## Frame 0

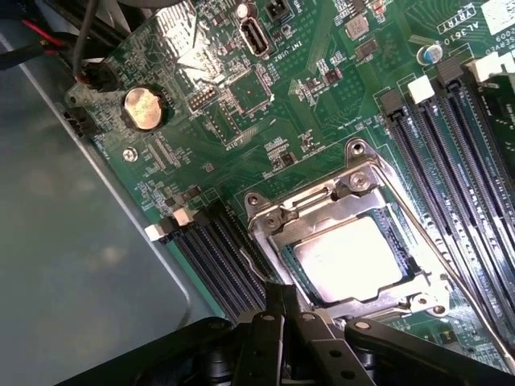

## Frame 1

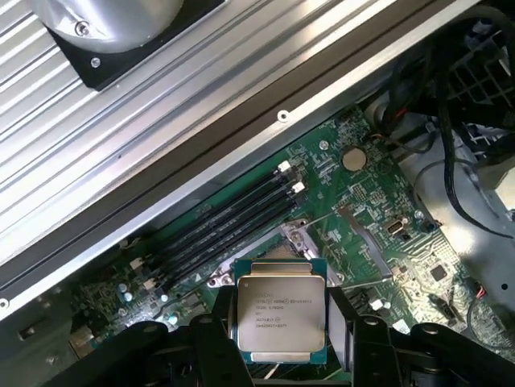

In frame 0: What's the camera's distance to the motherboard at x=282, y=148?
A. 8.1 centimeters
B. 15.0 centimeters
B
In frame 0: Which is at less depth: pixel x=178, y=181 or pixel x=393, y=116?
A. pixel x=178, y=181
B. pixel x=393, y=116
B
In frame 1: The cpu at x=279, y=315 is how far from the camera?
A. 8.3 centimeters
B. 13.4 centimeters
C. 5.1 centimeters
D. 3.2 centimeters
B
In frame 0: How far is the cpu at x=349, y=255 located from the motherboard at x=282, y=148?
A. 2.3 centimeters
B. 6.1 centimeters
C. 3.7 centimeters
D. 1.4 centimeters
B
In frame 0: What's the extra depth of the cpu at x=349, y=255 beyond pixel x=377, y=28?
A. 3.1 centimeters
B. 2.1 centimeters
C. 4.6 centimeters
A
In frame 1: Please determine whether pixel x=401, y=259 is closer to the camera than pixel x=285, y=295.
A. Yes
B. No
B
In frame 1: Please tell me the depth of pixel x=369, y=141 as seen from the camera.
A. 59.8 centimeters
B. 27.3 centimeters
B
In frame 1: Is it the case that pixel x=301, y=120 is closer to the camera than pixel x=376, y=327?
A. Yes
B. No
B
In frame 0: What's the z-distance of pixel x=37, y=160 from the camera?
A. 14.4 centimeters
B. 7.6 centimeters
A
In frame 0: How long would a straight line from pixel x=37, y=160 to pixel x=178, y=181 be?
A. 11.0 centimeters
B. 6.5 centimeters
B
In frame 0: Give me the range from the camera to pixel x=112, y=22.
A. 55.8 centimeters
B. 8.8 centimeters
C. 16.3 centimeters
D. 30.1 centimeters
C
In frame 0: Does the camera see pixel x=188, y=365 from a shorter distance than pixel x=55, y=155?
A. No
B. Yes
B
